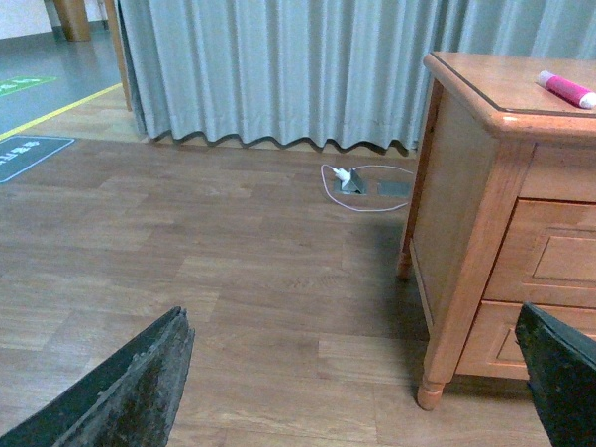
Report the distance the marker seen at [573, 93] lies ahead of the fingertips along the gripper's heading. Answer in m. 0.354
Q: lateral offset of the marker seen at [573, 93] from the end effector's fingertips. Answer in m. right by 0.266
